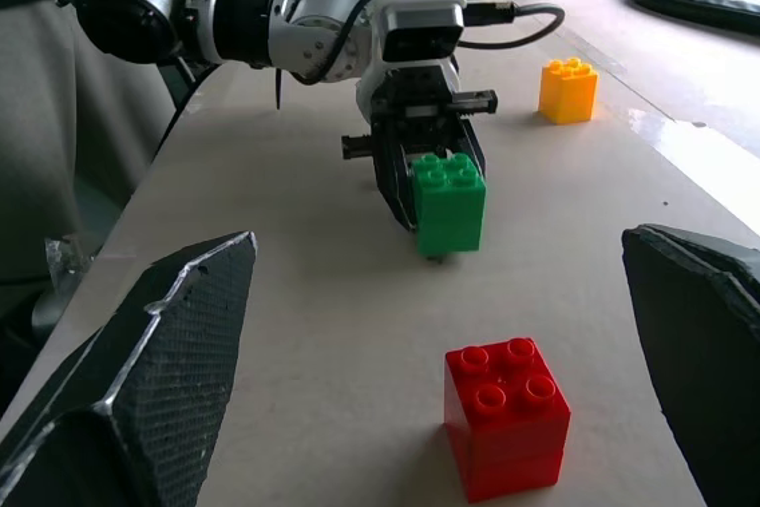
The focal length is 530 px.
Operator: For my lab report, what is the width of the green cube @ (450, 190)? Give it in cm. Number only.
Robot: 3.2
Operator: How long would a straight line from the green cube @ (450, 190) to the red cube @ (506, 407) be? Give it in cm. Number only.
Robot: 10.8
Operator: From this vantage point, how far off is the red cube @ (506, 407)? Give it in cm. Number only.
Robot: 15.6
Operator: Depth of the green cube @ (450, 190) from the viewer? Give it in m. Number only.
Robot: 0.243
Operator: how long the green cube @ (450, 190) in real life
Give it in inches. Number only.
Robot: 1.8
